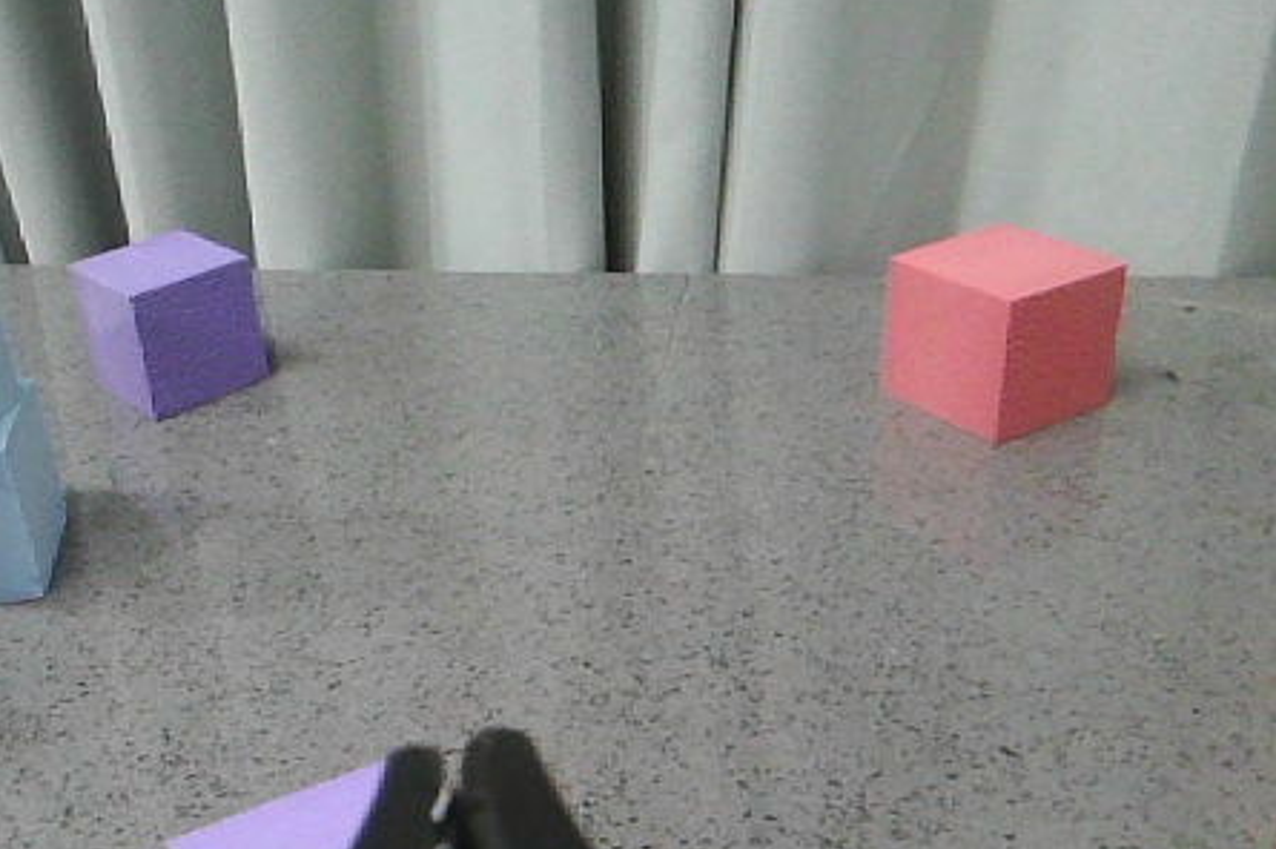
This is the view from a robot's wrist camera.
[request] Was the camera aimed too far right to have the purple cube located at column 164, row 299 centred?
[reply] yes
[request] Suppose the purple cube located at column 164, row 299 gets bumped rightward in the photo. Does that move it toward the centre?
[reply] yes
